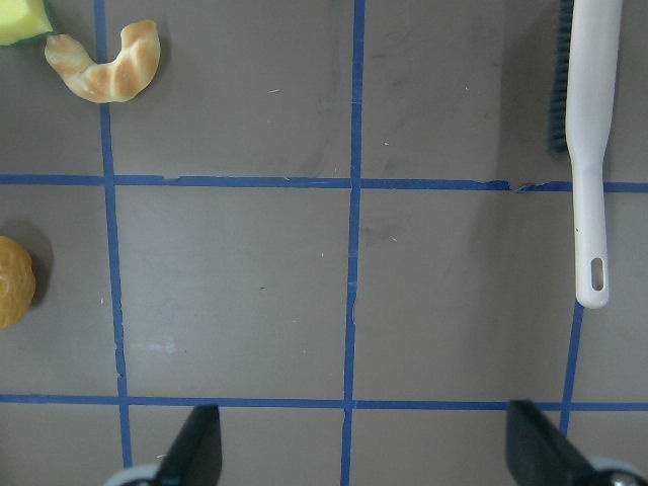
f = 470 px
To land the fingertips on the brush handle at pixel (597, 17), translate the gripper 0.213 metres to the right, 0.222 metres up and 0.256 metres forward.
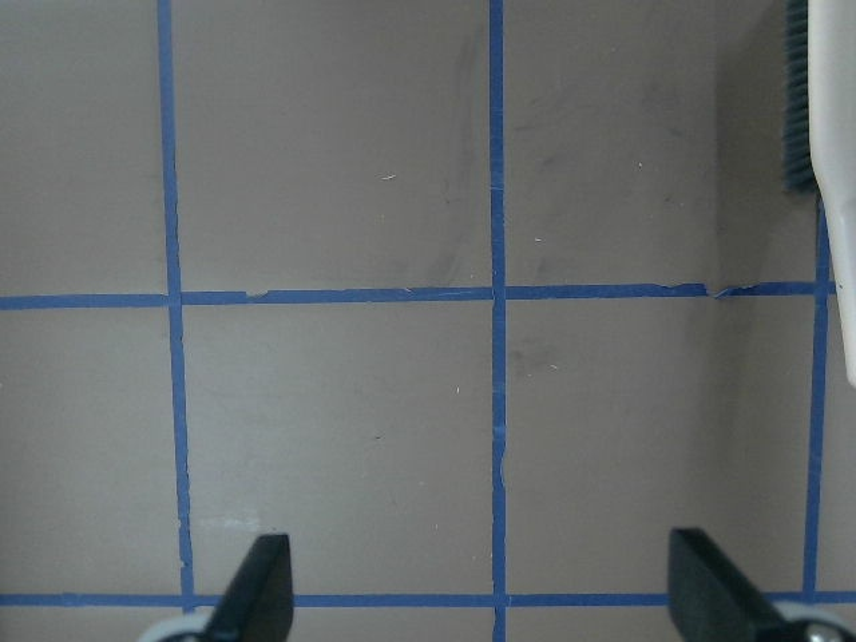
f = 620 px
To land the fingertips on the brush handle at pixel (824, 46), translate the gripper 0.235 metres to the right, 0.208 metres up and 0.255 metres forward.
